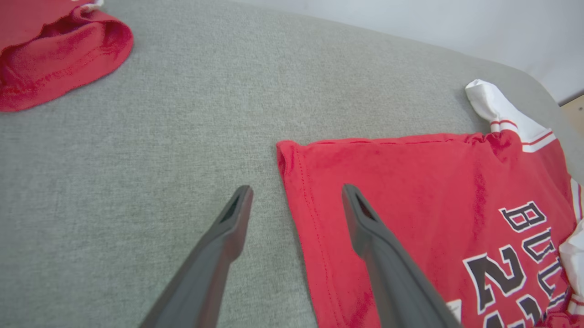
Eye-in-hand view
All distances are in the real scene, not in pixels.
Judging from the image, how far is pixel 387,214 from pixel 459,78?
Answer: 288 mm
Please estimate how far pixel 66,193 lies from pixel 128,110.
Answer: 63 mm
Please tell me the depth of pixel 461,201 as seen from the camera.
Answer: 193 mm
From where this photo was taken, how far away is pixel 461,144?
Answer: 220 mm
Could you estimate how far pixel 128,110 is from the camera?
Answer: 146 mm
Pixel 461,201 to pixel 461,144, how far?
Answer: 64 mm
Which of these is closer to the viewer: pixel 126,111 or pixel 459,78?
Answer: Pixel 126,111
